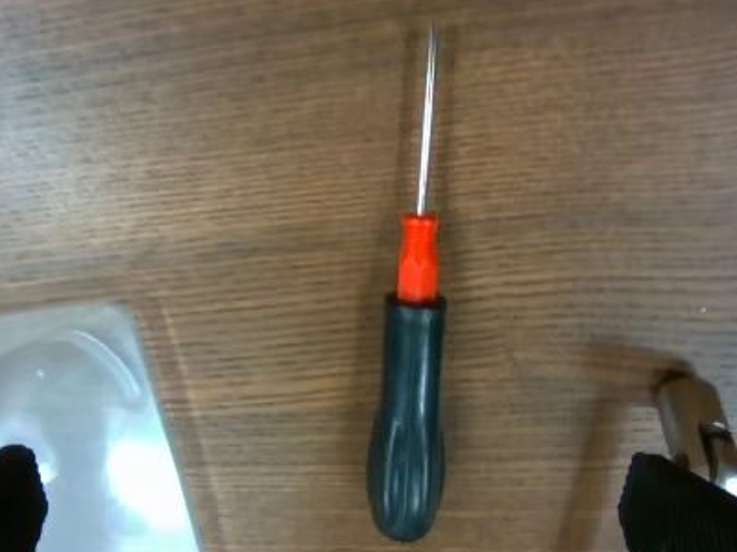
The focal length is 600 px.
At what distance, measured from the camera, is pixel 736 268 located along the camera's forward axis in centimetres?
17.3

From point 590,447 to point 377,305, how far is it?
7.9 cm

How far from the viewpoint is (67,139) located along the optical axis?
17.4 cm

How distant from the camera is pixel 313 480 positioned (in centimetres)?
19.9

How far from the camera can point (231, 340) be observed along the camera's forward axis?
18.7 cm

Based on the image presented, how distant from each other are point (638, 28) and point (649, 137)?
29 millimetres

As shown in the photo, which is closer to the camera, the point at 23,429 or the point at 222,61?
the point at 222,61

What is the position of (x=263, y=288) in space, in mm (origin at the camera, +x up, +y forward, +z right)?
(-4, 182, -32)

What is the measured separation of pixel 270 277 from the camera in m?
0.181

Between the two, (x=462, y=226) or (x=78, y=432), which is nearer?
(x=462, y=226)

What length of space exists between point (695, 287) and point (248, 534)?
0.531ft

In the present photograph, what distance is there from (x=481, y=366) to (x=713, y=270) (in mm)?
70

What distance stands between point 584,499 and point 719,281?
78mm

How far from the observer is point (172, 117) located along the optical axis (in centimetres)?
17.0

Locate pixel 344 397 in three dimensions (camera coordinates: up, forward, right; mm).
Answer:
(-38, 190, -8)

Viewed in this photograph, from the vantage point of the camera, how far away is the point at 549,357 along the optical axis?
18.3 centimetres

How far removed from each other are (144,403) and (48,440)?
4.0 centimetres

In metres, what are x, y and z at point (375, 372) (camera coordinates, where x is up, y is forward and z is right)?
(-0.030, 0.188, 0.002)

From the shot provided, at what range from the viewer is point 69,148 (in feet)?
0.572

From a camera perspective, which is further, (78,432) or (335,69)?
(78,432)

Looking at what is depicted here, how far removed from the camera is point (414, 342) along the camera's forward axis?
16.6cm
